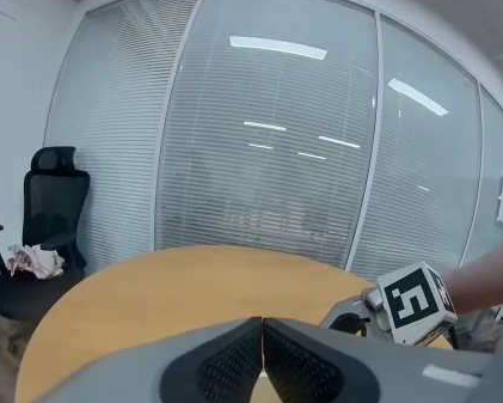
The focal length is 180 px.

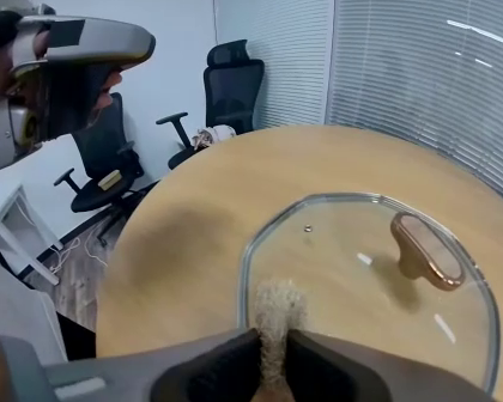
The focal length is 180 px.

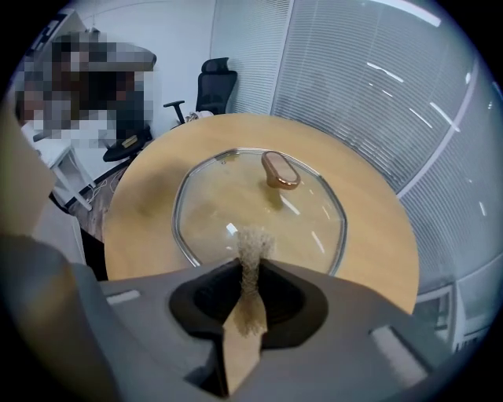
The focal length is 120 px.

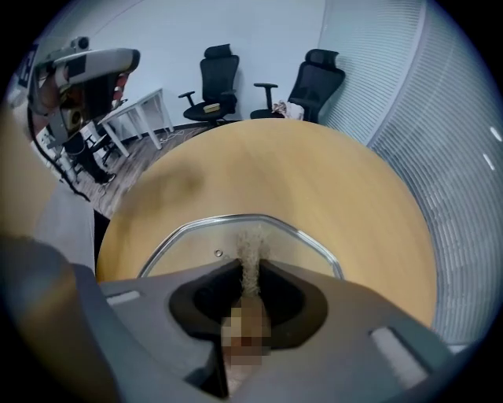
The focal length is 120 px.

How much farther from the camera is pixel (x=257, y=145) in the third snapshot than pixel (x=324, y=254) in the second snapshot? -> 153 mm
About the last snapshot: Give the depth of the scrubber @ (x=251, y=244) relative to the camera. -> approximately 110 mm
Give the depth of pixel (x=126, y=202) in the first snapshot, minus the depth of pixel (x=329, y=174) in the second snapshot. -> 617 mm
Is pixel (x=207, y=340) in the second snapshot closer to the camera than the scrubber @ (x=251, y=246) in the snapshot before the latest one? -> yes
